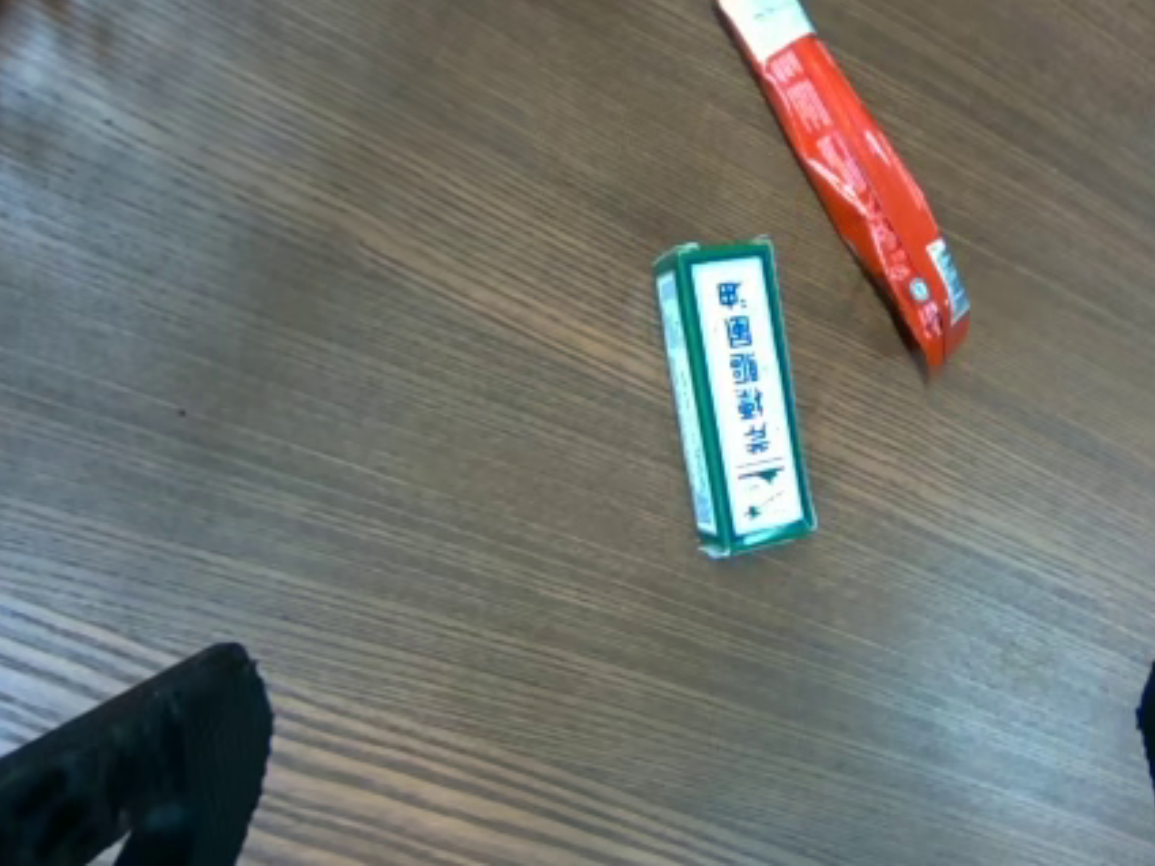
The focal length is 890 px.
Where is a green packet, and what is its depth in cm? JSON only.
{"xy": [717, 290], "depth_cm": 27.1}
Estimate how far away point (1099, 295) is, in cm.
35.6
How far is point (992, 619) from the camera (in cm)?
33.3
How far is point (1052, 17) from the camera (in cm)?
35.4
